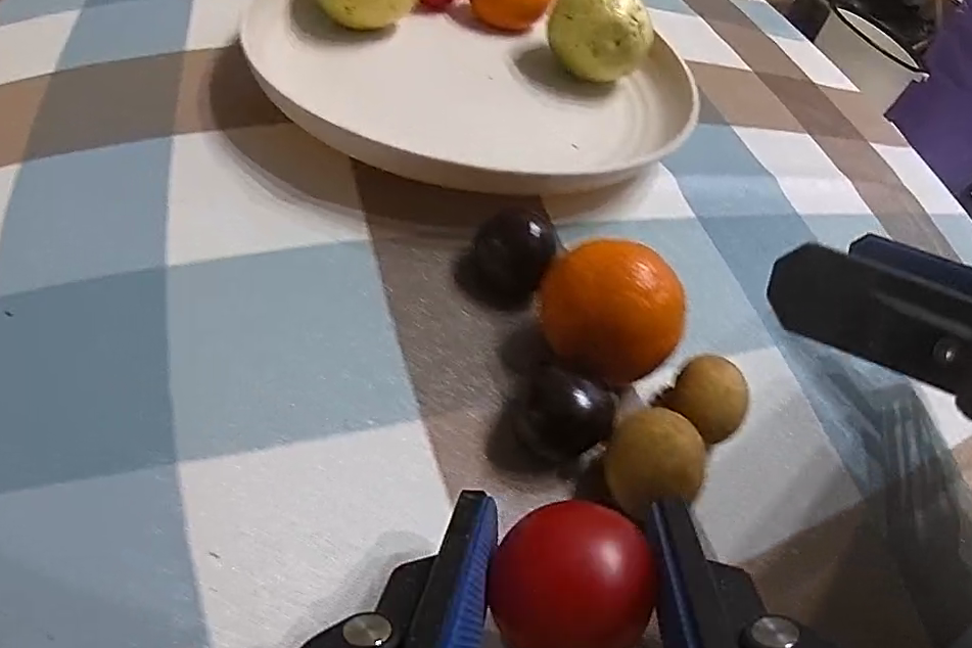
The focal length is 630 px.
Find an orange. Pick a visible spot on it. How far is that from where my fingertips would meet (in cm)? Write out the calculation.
Where the fingertips would meet: pixel (571, 512), depth ≈ 13.1 cm
Orange: pixel (608, 302), depth ≈ 18.3 cm
Forward = object depth − fingertip depth = 18.3 − 13.1 = 5.2 cm
Right of the fingertips ≈ 1.1 cm
Down from the fingertips ≈ -4.8 cm
Total distance = √(forward² + right² + down²) = √(5.2² + 1.1² + (-4.8)²) = 7.2 cm
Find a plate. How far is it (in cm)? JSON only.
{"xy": [437, 98], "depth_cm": 27.1}
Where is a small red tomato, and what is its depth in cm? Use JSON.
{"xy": [574, 573], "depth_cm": 10.4}
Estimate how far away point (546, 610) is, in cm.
10.2
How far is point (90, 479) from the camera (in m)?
0.135
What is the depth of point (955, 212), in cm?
41.6
